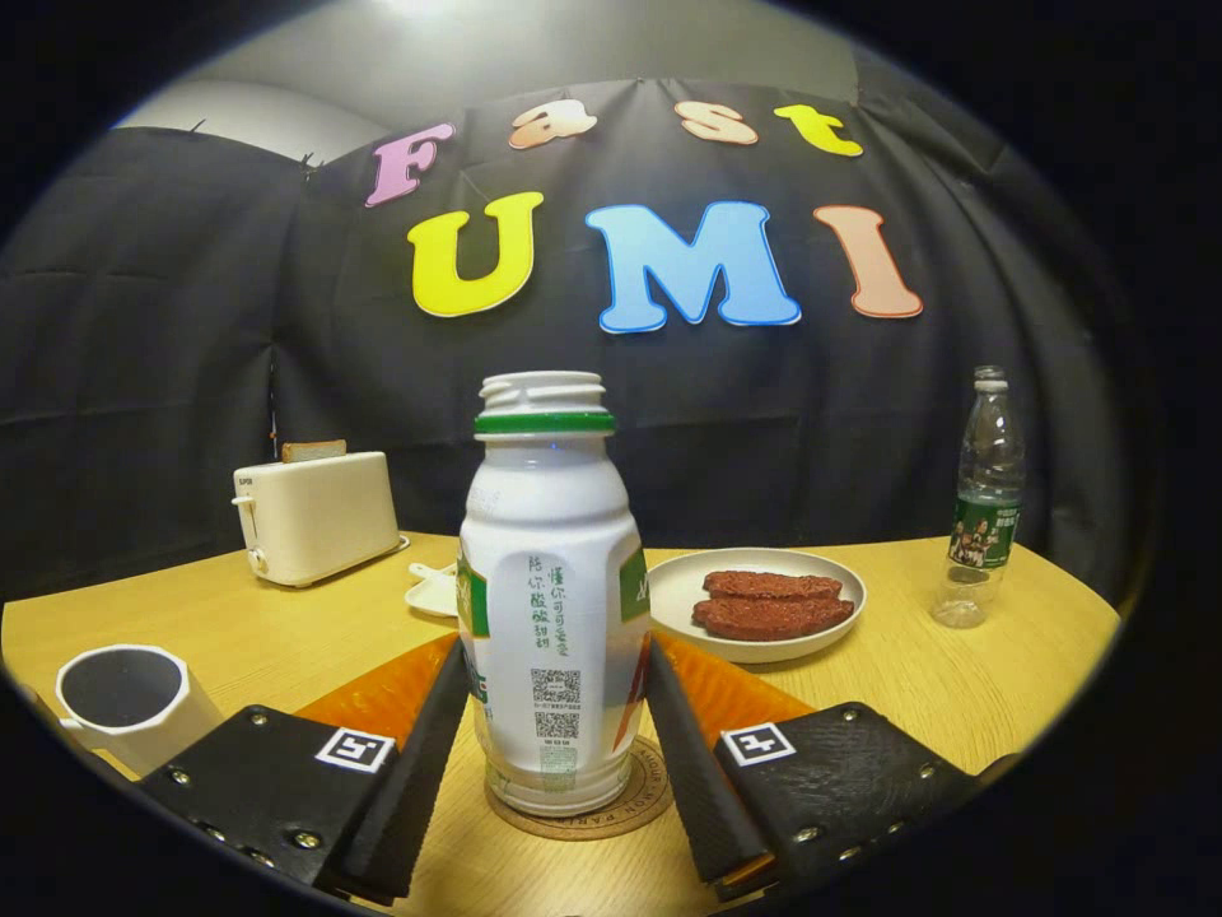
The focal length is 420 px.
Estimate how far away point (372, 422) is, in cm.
81.3
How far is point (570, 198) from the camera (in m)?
0.613
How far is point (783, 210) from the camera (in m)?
0.498
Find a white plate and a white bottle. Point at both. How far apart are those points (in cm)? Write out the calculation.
White plate: at (677, 575), depth ≈ 37.3 cm
White bottle: at (553, 564), depth ≈ 9.1 cm
Gap across the image ≈ 14.6 cm
Depth gap = 37.3 - 9.1 = 28.2 cm
Distance = sqrt(gap across the image^2 + depth gap^2) = sqrt(14.6^2 + 28.2^2) = 31.8 cm
